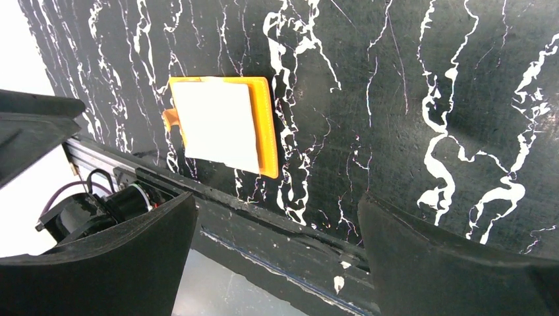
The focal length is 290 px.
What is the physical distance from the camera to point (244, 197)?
36.6 cm

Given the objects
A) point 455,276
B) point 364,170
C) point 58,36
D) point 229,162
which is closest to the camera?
point 455,276

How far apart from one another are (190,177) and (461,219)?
0.338 m

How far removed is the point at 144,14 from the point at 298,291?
0.395 metres

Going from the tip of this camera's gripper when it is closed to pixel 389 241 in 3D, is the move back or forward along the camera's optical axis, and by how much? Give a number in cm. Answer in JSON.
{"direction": "back", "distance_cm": 4.4}

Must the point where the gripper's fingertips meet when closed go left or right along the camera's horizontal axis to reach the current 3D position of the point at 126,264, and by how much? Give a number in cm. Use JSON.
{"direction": "left", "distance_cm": 4.2}

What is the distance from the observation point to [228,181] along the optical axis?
37.2 cm

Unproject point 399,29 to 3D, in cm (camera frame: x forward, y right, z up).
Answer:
(19.5, 8.2, 9.0)

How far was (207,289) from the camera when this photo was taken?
54.0cm

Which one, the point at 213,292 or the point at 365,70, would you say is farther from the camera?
the point at 213,292

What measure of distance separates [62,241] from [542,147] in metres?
0.539

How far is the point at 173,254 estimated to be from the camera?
11.6 cm

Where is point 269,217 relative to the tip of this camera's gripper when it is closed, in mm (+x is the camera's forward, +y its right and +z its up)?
(213, -12, -53)

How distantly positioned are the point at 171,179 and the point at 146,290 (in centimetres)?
38.6

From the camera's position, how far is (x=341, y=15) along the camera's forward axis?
8.35 inches

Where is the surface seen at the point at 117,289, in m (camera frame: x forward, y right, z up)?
(0.076, -0.044, -0.035)

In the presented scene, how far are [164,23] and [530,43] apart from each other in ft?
1.086

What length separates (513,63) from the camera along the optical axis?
0.167 metres

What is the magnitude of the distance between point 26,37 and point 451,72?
73.4cm

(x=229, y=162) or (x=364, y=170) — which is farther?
(x=229, y=162)

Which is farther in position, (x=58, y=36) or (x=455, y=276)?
(x=58, y=36)

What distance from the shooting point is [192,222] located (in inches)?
5.57

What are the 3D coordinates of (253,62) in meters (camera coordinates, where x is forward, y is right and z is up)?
(0.274, -0.026, 0.094)

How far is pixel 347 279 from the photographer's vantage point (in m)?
0.322

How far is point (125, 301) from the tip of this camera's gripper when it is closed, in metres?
0.083

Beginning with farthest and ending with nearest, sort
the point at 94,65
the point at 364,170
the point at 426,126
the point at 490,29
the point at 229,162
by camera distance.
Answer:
1. the point at 94,65
2. the point at 229,162
3. the point at 364,170
4. the point at 426,126
5. the point at 490,29

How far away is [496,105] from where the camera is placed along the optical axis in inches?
7.07
